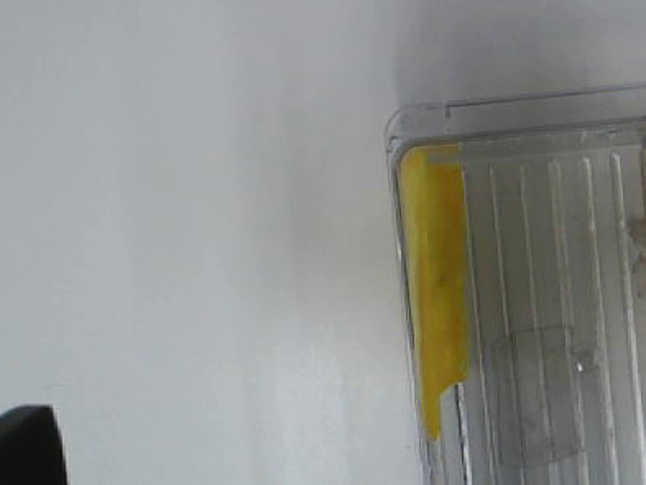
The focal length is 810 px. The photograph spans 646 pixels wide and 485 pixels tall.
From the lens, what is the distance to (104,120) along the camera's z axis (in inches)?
12.52

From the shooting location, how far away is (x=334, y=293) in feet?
1.020

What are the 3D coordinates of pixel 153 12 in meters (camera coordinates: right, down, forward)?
(-0.064, -0.087, 0.316)

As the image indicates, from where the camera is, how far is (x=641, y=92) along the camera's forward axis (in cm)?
25.5

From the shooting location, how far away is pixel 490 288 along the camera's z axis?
12.01 inches

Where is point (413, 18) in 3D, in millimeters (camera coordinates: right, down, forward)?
(34, -85, 307)

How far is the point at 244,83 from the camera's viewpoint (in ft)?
1.027

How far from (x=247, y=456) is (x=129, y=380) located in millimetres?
54

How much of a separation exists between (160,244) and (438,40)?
131 mm

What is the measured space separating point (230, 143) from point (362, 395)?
109 mm

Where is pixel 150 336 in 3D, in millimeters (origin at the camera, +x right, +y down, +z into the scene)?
(-66, 36, 318)

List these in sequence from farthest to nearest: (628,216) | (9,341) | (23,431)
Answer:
(9,341) → (628,216) → (23,431)

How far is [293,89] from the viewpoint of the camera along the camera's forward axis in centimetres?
31.1

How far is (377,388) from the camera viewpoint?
31.0 cm

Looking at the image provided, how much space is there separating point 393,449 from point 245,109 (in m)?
0.142

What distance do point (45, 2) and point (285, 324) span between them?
153 millimetres

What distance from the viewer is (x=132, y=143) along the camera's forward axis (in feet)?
1.040

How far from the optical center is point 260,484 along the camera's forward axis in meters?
0.315

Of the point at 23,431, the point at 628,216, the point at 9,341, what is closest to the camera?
the point at 23,431

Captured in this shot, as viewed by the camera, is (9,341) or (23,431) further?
(9,341)

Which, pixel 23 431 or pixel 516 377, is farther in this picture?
pixel 516 377

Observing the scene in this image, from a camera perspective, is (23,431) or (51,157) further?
(51,157)

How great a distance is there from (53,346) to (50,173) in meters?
0.066
